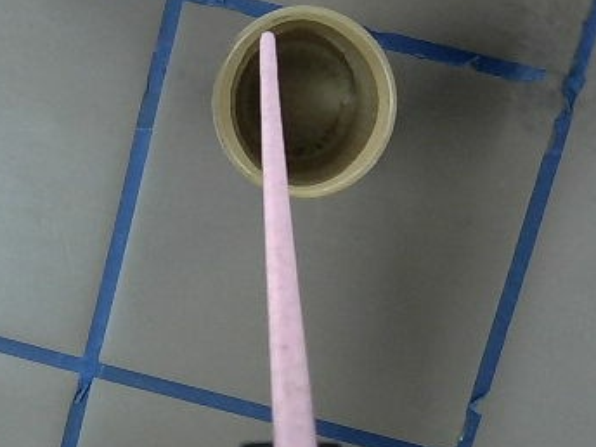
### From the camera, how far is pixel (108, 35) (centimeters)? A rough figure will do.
It's roughly 47 cm from the lens.

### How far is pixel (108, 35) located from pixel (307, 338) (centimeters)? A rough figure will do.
It comes to 22 cm.

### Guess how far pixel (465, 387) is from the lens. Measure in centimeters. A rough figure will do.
Around 50 cm.

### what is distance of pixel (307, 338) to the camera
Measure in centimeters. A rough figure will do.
Roughly 50 cm.

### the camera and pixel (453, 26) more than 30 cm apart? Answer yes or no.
yes

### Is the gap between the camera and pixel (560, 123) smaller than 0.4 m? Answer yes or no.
no

